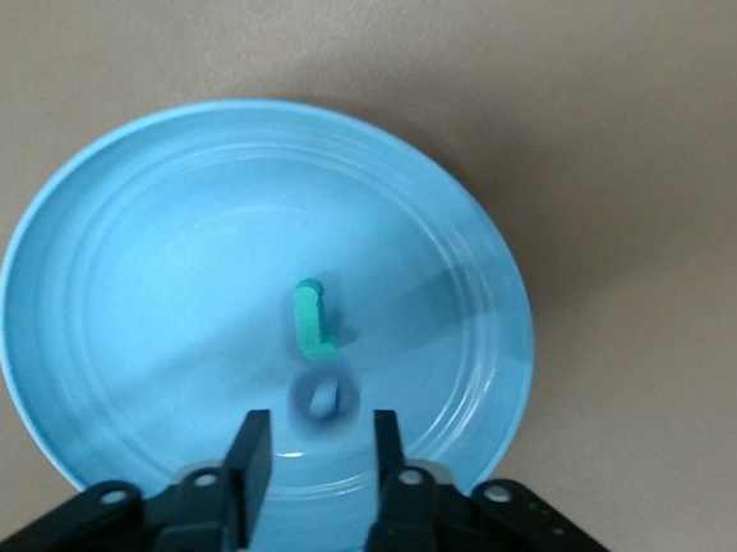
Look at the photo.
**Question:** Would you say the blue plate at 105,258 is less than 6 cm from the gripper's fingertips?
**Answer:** no

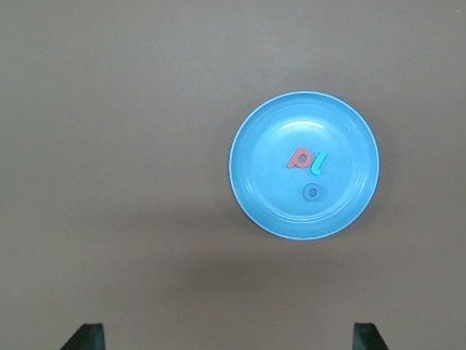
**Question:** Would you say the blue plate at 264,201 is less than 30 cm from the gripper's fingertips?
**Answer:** no

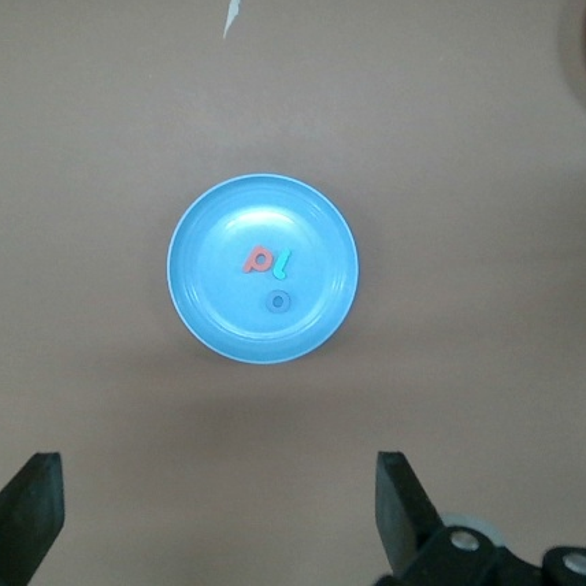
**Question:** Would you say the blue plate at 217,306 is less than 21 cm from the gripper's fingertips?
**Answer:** no

